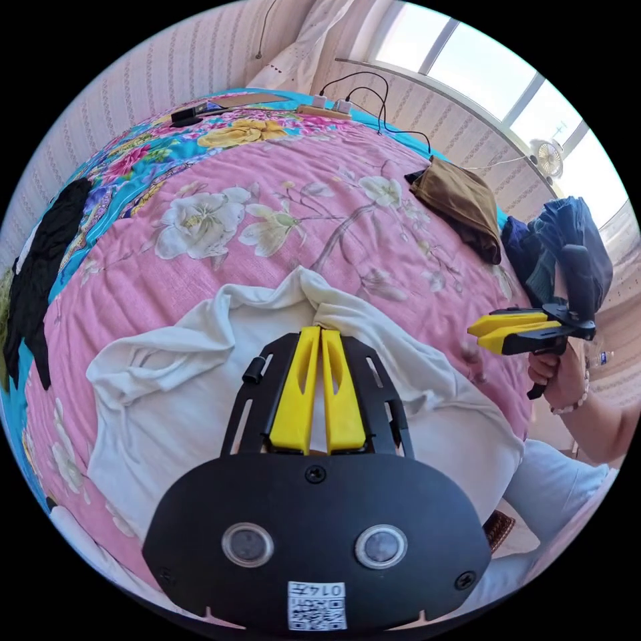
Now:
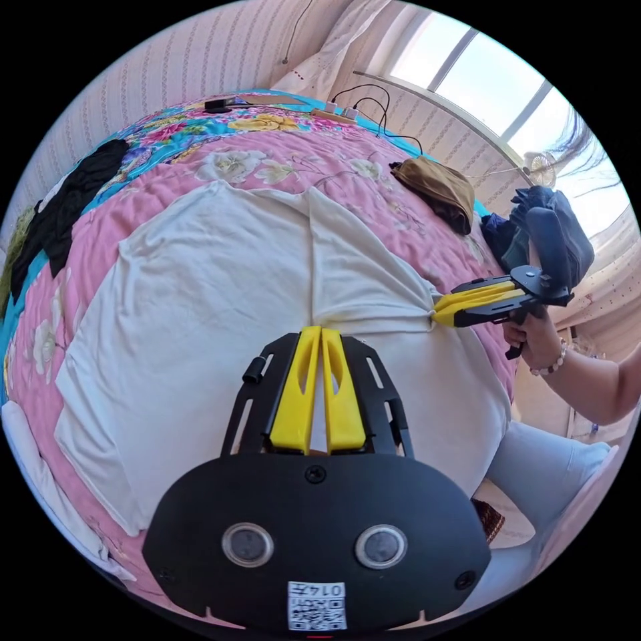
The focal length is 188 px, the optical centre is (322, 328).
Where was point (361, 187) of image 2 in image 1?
[384, 231]
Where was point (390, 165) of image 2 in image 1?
[407, 179]
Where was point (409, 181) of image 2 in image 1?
[433, 202]
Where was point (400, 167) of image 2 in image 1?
[421, 182]
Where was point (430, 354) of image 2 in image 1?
[461, 452]
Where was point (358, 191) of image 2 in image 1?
[382, 240]
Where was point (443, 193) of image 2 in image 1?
[472, 216]
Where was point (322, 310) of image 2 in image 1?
hidden
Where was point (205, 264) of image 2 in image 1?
[213, 417]
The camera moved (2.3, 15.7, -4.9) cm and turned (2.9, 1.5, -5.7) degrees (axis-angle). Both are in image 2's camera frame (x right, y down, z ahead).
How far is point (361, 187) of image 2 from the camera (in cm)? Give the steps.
Match in image 1: (384, 231)
Lens distortion: too large to triangulate
Estimated depth ≈ 31.0 cm
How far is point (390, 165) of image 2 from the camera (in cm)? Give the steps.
Match in image 1: (407, 179)
Lens distortion: too large to triangulate
Estimated depth ≈ 39.2 cm
